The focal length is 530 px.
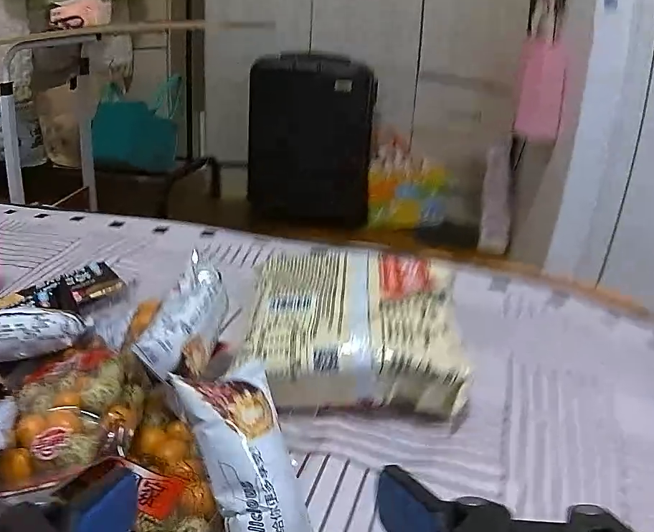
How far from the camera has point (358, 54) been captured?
1.663 meters

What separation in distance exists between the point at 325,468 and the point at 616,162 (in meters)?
1.114

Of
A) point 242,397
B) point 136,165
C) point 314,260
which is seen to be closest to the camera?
point 242,397

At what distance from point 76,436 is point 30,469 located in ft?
0.099

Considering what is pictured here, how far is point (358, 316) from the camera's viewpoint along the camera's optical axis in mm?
303

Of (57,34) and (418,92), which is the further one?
(418,92)

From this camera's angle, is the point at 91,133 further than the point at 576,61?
Yes

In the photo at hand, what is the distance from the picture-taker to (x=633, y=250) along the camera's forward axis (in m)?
1.136

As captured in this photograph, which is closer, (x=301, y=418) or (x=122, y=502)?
(x=122, y=502)

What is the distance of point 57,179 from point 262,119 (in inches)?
28.88

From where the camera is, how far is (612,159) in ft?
3.542

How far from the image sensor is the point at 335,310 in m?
0.316

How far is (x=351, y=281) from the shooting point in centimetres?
35.2

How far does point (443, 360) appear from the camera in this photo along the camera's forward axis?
0.279m

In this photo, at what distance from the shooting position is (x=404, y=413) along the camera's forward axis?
296 mm

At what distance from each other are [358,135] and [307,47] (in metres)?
0.370

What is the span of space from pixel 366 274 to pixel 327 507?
0.170 metres

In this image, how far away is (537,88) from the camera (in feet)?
4.061

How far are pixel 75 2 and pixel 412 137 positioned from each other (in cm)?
112.1

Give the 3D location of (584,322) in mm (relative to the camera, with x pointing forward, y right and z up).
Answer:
(423, 223, -40)

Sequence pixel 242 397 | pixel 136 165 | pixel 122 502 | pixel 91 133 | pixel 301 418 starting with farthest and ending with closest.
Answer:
pixel 136 165, pixel 91 133, pixel 301 418, pixel 242 397, pixel 122 502

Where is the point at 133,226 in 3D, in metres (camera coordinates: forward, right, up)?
(0.545, -0.204, 0.046)

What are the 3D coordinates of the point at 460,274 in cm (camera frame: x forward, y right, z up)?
(47.7, 12.1, -0.5)
